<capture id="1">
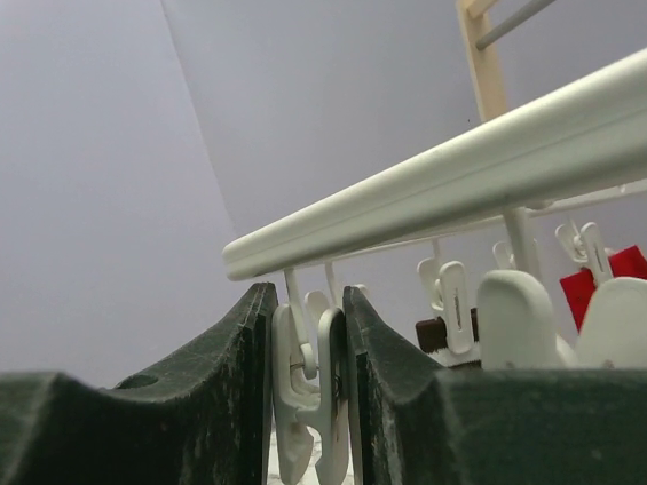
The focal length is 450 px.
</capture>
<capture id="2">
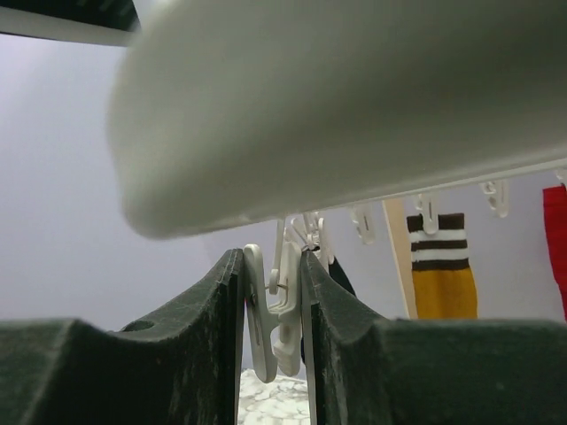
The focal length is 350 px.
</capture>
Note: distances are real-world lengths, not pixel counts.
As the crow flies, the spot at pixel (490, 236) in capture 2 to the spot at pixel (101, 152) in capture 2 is 32.2 inches.
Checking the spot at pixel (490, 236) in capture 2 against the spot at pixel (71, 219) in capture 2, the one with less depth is the spot at pixel (490, 236) in capture 2.
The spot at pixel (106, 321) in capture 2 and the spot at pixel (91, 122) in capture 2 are 18.2 inches apart.
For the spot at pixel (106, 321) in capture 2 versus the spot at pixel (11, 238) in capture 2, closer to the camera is the spot at pixel (11, 238) in capture 2.
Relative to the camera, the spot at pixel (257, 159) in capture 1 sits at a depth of 32.6 inches.
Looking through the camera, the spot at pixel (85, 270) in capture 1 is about 29.1 inches away.
